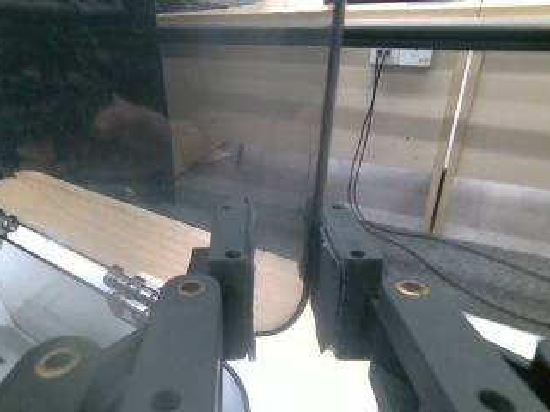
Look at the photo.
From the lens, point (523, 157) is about 44 inches away.
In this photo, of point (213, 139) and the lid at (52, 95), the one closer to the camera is point (213, 139).
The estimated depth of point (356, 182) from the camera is 62 inches.
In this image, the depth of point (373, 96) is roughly 47 inches.
